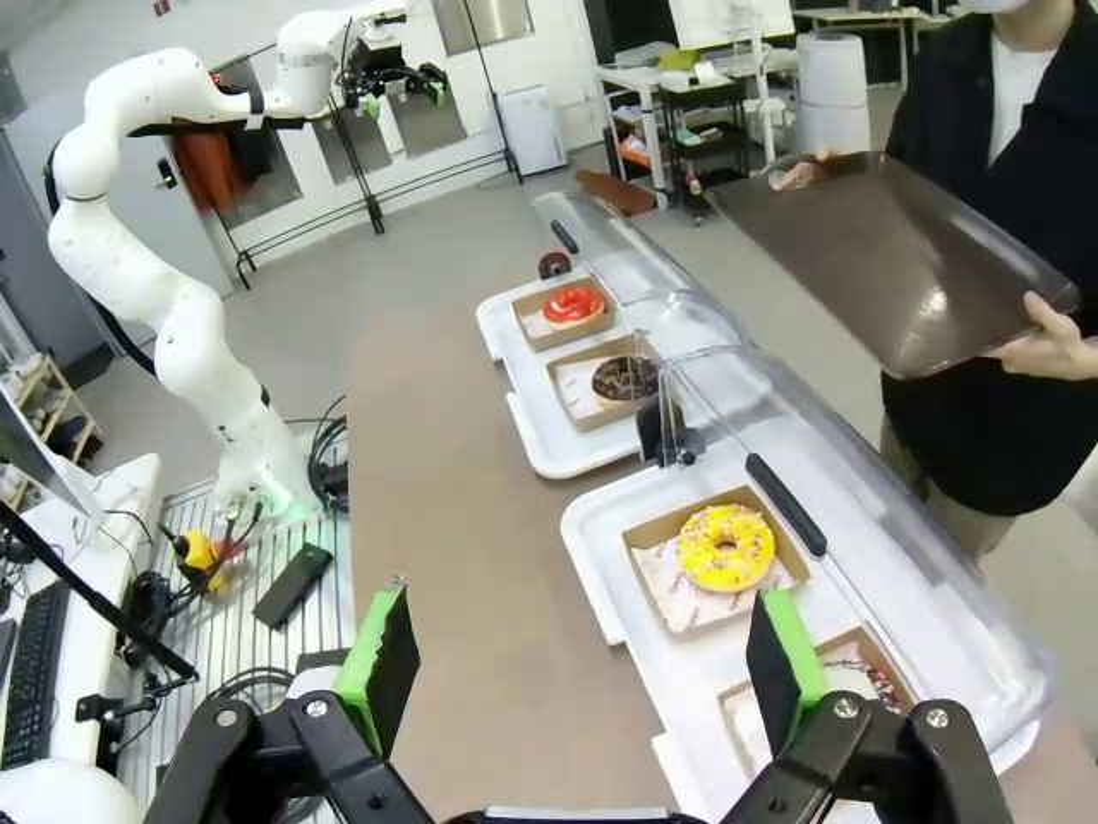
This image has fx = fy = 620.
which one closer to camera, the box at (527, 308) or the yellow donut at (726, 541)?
the yellow donut

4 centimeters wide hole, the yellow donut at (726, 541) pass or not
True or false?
false

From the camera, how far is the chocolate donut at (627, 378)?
0.78 meters

